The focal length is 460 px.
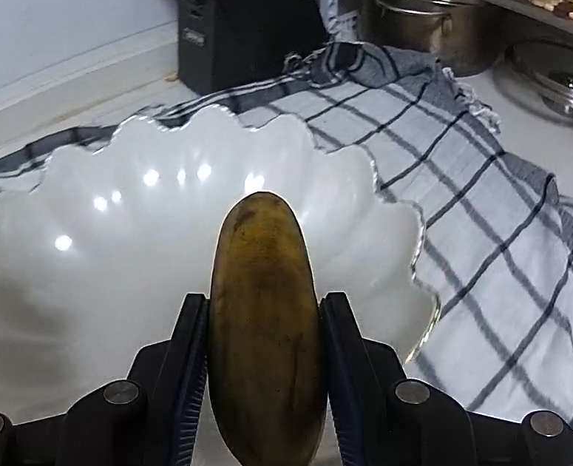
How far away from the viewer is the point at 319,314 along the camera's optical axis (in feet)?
0.374

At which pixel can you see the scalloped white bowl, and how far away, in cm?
(124, 225), 32.7 cm

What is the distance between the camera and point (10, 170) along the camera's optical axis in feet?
1.307

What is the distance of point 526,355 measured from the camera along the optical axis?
25.6 cm

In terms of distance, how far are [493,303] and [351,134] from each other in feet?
0.698

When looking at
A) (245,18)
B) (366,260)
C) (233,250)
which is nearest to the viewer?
(233,250)

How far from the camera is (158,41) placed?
492 mm

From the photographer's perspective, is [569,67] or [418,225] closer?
[418,225]

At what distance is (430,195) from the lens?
1.176ft

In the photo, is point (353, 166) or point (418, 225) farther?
point (353, 166)

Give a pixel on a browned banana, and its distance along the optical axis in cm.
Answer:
[266,342], 10.2 cm

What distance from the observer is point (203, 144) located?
334 millimetres

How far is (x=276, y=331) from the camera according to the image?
4.05 inches

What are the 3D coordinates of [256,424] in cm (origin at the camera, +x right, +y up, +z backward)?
(-0.6, -4.3, -9.6)

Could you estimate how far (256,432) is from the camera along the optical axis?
95mm

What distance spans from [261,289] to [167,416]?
0.042m

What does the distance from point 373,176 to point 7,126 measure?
402 mm

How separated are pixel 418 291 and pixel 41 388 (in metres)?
0.222

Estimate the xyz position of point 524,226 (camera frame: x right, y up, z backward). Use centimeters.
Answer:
(18.6, 0.1, -32.2)
